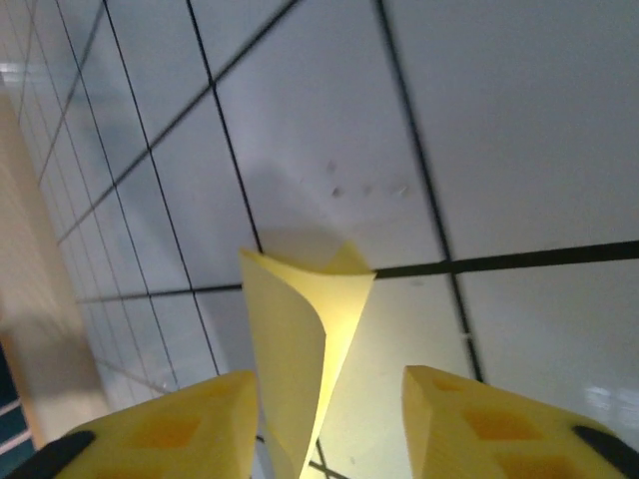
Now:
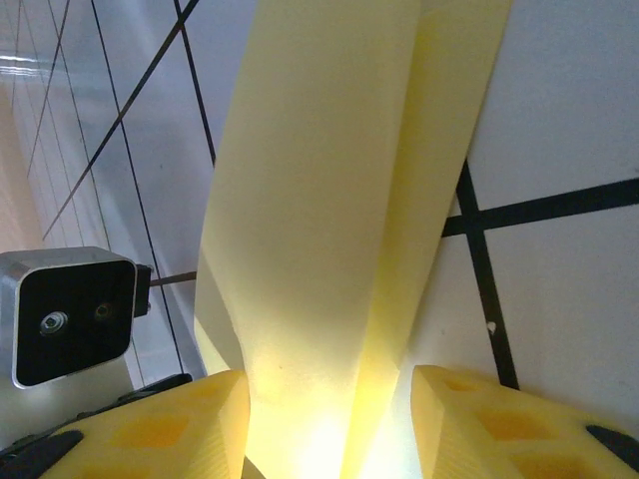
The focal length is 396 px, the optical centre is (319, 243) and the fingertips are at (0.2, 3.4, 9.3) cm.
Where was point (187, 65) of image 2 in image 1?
[219, 123]
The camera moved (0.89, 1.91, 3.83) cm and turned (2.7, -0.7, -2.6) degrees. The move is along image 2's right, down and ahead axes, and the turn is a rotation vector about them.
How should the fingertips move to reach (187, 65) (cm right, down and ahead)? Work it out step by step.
Same point in image 1: (219, 123)
Lens distortion: small
Corrected for the turn = (219, 123) rotated by (-2.7, 0.7, 2.6) degrees = (230, 139)
Shift in y = 139 - 65 = 74 px
Pixels from centre = 139 - 243 = -104 px
Depth = (focal length × move down - pixels from centre × move ahead) / shift = (396 × 1.91 - (-104) × 3.83) / 74 = (756.36 - (-398.32)) / 74 = 1154.68 / 74 = 15.6 cm
Right of the camera = (x - centre x) × depth / focal length = (187 - 319) × 15.6 / 396 = -5.2 cm
Down from the camera = (y - centre y) × depth / focal length = (65 - 243) × 15.6 / 396 = -7.0 cm
From the fingertips = (right, down, depth) - fingertips = (-5.2, -7.0, 15.6) - (0.2, 3.4, 9.3) = (-5.4, -10.4, 6.3) cm
Is that point where the fingertips would close? no
